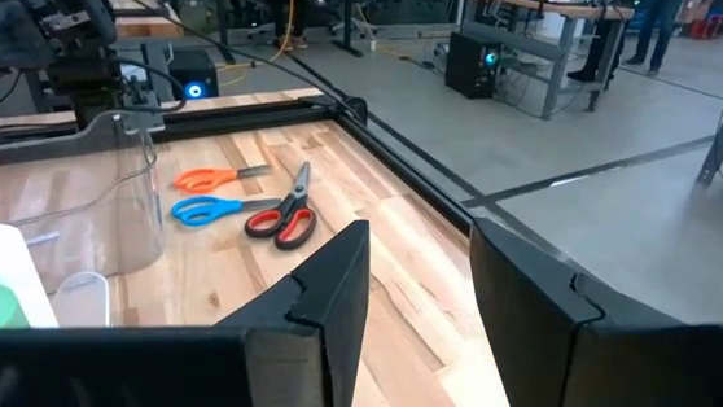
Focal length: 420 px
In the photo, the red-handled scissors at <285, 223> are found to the left of the gripper.
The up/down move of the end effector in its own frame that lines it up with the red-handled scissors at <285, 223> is 17 cm down.
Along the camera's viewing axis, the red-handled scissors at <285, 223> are 48 cm out.
